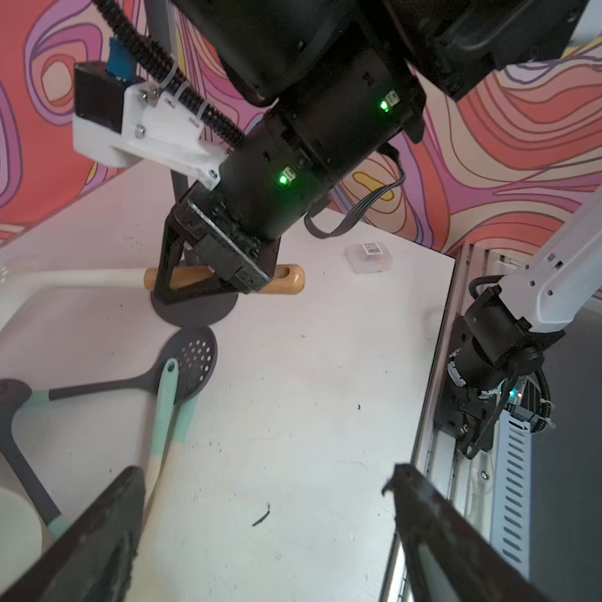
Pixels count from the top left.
In which lateral direction, left or right, does the white skimmer seen at (2, 307) sit relative to the gripper?
A. left
B. right
A
Question for the scene: gripper goes 12cm ahead in its facing direction — is the white skimmer seen at (2, 307) still beyond it?
A. No
B. Yes
B
